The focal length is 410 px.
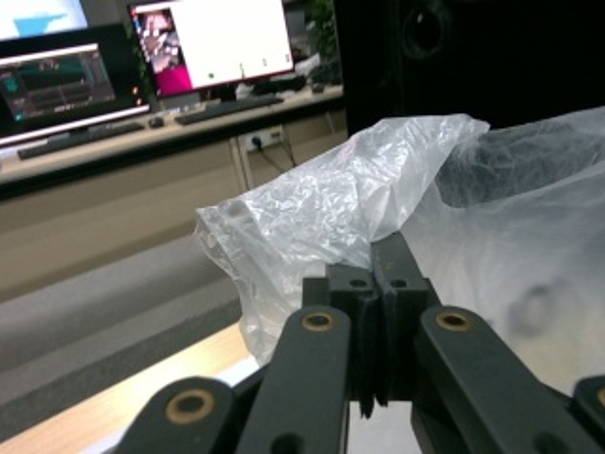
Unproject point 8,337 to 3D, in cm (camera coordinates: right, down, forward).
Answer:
(-130.6, 49.3, 189.7)

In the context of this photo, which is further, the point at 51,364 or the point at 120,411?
the point at 51,364

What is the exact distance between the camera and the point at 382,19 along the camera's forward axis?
1339mm

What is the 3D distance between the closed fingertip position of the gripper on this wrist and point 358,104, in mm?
1403

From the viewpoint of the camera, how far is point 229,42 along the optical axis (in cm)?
176.4

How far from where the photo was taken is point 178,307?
1.907m

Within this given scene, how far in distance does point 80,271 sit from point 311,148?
1.047 meters

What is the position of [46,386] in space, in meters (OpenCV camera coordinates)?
(-0.947, 0.593, 1.570)

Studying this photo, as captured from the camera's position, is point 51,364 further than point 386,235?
Yes

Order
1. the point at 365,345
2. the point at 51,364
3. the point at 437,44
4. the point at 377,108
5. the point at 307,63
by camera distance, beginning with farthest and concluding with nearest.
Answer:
the point at 307,63, the point at 51,364, the point at 377,108, the point at 437,44, the point at 365,345

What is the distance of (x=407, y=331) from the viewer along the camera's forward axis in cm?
8.0

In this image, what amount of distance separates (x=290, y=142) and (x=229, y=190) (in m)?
0.331

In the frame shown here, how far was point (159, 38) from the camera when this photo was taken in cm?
170.3

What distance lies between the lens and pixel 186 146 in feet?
3.865

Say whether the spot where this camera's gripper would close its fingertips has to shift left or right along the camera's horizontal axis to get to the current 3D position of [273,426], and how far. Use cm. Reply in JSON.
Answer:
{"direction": "left", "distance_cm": 2.0}

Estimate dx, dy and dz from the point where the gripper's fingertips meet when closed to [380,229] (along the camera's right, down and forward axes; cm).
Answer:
(0.7, -0.7, 0.8)

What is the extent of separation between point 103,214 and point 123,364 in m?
0.578

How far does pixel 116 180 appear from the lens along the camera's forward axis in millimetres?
1524

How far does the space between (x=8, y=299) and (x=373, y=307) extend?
1744 mm

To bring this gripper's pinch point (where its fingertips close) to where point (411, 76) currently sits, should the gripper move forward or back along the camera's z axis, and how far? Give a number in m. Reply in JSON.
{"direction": "forward", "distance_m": 1.249}

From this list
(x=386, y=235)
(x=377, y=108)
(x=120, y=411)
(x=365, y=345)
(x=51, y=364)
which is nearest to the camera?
(x=365, y=345)

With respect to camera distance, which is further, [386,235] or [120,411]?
[120,411]

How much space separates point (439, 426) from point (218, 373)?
1.537 ft

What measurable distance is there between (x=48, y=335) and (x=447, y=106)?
1899mm

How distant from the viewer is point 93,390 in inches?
59.37

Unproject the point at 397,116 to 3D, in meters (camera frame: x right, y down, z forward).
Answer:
(0.345, -0.398, 1.459)

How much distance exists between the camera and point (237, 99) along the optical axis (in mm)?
1969
